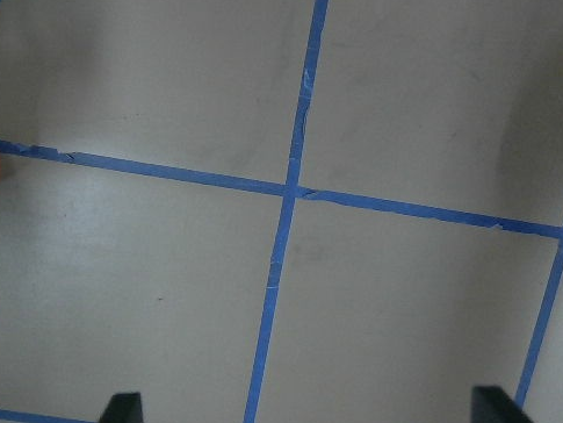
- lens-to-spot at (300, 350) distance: 47.1 cm
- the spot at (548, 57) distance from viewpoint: 42.9 cm
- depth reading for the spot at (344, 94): 42.7 cm
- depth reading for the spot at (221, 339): 46.6 cm
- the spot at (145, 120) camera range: 42.4 cm
